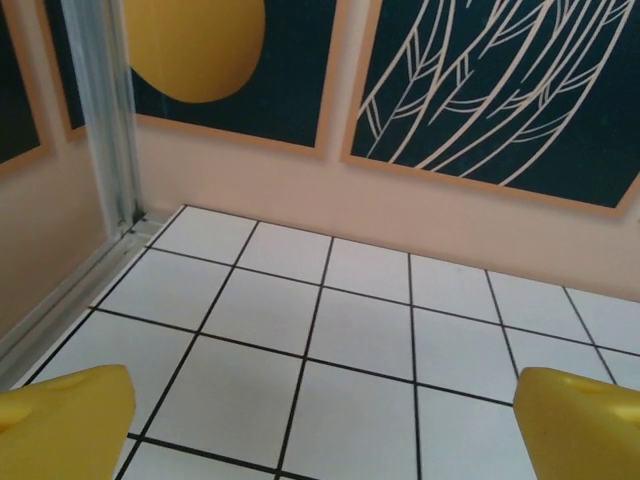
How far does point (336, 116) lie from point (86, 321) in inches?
12.61

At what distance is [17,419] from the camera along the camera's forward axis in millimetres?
67

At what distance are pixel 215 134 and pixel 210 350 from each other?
0.255 meters

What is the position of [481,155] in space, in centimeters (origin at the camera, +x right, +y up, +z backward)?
(18.1, 9.6, -43.5)

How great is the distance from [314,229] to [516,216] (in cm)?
24.7

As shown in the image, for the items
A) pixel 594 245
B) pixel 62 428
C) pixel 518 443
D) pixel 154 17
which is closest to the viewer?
pixel 62 428

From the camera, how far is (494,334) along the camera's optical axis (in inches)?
16.24

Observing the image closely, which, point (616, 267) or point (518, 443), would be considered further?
point (616, 267)

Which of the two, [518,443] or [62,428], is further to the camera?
[518,443]

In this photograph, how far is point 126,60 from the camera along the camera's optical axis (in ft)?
1.414

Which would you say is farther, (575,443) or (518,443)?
(518,443)

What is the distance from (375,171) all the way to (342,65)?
0.402 feet

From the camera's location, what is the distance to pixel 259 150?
47.0 cm

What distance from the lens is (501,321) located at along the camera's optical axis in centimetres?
43.0

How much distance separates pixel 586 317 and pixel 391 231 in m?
0.246

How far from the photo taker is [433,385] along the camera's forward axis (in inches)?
13.72

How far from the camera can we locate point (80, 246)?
459mm

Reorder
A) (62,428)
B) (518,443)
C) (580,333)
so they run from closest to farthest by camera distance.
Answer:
(62,428)
(518,443)
(580,333)

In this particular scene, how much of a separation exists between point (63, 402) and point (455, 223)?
18.46 inches

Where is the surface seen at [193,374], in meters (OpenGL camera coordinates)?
(-0.102, -0.109, -0.323)

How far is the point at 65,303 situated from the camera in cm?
36.9

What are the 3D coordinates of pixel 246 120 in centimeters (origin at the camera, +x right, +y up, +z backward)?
(-8.2, 13.9, -45.2)

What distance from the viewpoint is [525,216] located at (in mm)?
467
